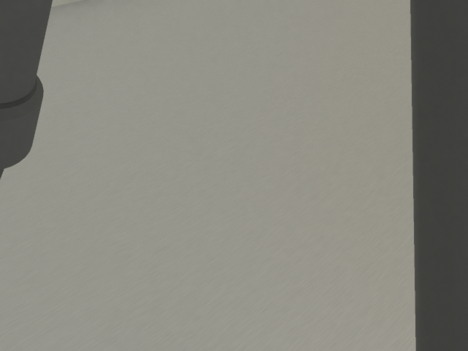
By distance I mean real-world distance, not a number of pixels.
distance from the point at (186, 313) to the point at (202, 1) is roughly 181 cm
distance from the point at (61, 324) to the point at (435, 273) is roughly 64 cm
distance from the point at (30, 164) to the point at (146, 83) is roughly 46 cm
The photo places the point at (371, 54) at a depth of 176 cm.
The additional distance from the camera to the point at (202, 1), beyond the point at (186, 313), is 166 cm.
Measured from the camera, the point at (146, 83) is 159 cm away.
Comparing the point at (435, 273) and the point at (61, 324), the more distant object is the point at (61, 324).
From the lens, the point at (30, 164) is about 119 cm away.
